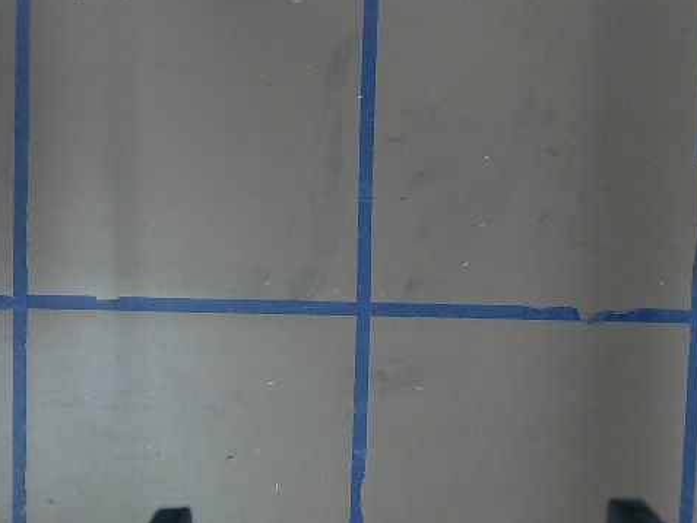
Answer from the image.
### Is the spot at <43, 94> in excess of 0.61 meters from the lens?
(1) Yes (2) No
2

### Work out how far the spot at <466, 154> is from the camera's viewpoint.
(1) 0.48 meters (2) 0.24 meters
1

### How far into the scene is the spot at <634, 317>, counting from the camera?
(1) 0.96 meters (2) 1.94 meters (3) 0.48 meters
3

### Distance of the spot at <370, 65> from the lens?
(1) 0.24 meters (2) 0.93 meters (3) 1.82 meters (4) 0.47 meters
4

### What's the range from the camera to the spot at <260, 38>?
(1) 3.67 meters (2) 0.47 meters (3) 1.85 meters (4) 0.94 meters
2

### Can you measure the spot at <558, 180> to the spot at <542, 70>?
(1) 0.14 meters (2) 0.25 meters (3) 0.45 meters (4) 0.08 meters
4

